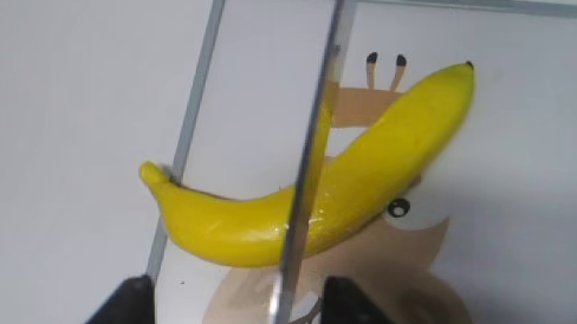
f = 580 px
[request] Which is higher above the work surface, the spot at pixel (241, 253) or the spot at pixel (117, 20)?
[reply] The spot at pixel (241, 253) is higher.
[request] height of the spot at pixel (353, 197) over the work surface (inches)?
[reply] It's 1.5 inches up.
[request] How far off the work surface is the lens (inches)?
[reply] It's 12.4 inches up.
